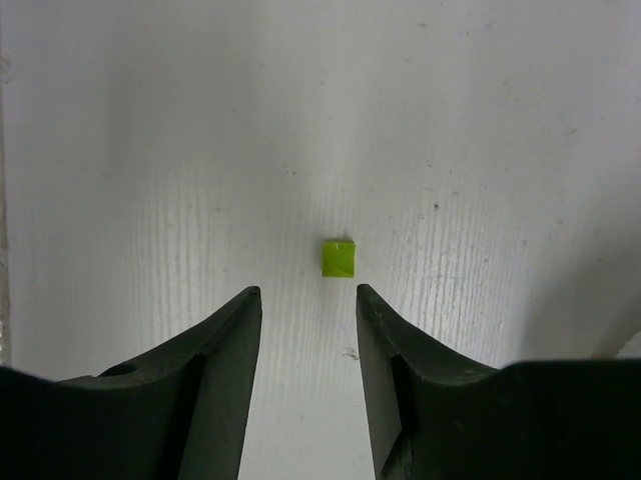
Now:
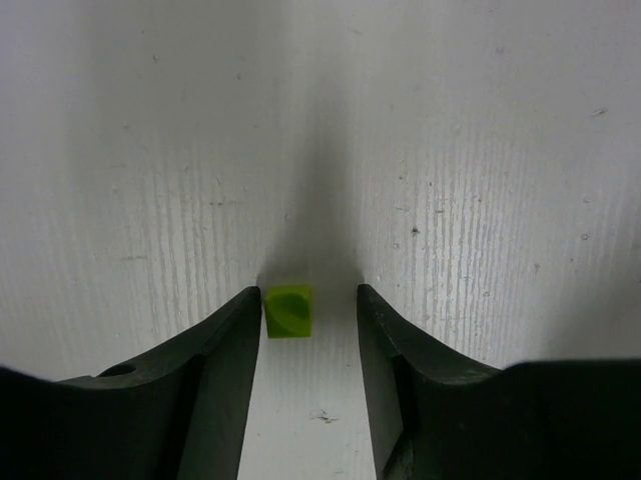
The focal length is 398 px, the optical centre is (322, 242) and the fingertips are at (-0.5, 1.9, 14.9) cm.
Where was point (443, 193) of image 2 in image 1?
[459, 179]
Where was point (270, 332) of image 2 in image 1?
[324, 272]
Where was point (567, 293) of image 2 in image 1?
[546, 265]
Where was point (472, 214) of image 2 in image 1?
[479, 197]
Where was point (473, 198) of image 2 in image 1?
[480, 185]
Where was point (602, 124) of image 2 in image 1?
[574, 139]
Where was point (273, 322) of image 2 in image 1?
[327, 264]
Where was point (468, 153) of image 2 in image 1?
[479, 151]
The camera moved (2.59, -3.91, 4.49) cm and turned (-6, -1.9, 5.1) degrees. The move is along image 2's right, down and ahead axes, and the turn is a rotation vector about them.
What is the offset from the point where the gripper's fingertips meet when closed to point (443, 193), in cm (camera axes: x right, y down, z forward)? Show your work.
Match in image 1: (459, 179)
Lens distortion: small
With the camera's turn undone = (459, 179) rotated by (6, 1.9, -5.1) degrees = (469, 121)
Shift in y = 121 - 193 = -72 px
Pixels from centre = 121 - 242 = -121 px
Depth = (focal length * move down - pixels from centre * move ahead) / shift = (398 * (-3.91) - (-121) * 4.49) / (-72) = (-1556.18 - (-543.29)) / (-72) = -1012.89 / (-72) = 14.1 cm
Right of the camera = (x - centre x) * depth / focal length = (443 - 322) * 14.1 / 398 = 4.3 cm
Down from the camera = (y - centre y) * depth / focal length = (193 - 242) * 14.1 / 398 = -1.7 cm
From the fingertips = (right, down, depth) - fingertips = (4.3, -1.7, 14.1) - (-0.5, 1.9, 14.9) = (4.8, -3.6, -0.8) cm
Between the fingers? no
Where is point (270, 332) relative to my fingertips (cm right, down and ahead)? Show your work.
Match in image 1: (324, 272)
Lens distortion: small
With the camera's turn undone = (324, 272) rotated by (6, 1.9, -5.1) degrees = (338, 229)
Shift in y = 229 - 332 = -103 px
Pixels from centre = 229 - 242 = -13 px
Depth = (focal length * move down - pixels from centre * move ahead) / shift = (398 * (-3.91) - (-13) * 4.49) / (-103) = (-1556.18 - (-58.37)) / (-103) = -1497.81 / (-103) = 14.5 cm
Right of the camera = (x - centre x) * depth / focal length = (270 - 322) * 14.5 / 398 = -1.9 cm
Down from the camera = (y - centre y) * depth / focal length = (332 - 242) * 14.5 / 398 = 3.3 cm
From the fingertips = (right, down, depth) - fingertips = (-1.9, 3.3, 14.5) - (-0.5, 1.9, 14.9) = (-1.4, 1.4, -0.4) cm
Between the fingers? yes
